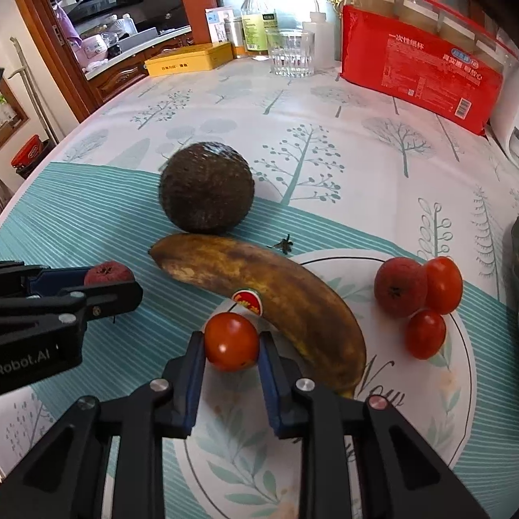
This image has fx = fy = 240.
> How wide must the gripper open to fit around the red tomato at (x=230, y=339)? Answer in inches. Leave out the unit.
1.0
